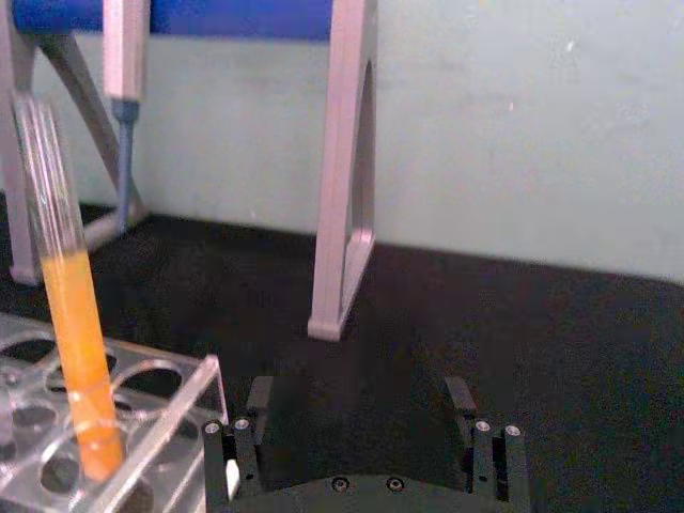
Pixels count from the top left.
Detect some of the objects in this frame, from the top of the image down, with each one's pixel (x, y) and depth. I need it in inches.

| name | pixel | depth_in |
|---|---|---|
| pipette | [126, 22] | 10.9 |
| pipette stand | [17, 50] | 13.0 |
| test tube with orange liquid | [56, 219] | 6.9 |
| pipette stand | [345, 239] | 12.1 |

